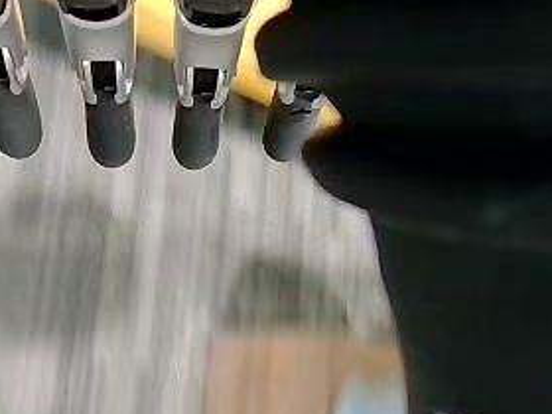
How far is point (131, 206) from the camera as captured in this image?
0.587m

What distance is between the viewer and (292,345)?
60.0cm

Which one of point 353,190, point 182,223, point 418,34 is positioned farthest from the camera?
point 182,223

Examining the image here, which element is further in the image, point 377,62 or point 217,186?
point 217,186

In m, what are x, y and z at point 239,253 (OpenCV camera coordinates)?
(-0.040, 0.054, 0.668)

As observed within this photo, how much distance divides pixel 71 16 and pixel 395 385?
459 mm

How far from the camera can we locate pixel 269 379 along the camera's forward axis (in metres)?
0.610

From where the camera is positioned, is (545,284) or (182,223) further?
(182,223)

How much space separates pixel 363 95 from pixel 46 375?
504mm

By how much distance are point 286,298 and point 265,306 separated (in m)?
0.036

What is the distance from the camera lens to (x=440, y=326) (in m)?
0.089

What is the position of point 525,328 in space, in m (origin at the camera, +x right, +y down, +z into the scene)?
(0.031, 0.016, 0.082)

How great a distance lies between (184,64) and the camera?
134mm

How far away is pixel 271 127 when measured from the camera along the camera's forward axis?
0.144 m

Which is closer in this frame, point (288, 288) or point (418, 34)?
point (418, 34)

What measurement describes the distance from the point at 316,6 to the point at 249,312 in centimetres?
61.6

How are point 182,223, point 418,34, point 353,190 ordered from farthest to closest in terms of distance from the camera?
point 182,223 > point 353,190 > point 418,34

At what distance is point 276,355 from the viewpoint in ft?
2.008

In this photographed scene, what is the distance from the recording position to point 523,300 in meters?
0.080

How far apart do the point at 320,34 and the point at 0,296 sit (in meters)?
0.493

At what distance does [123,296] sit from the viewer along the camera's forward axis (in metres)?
0.563

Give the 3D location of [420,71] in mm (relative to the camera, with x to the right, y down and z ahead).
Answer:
(14, -13, 62)
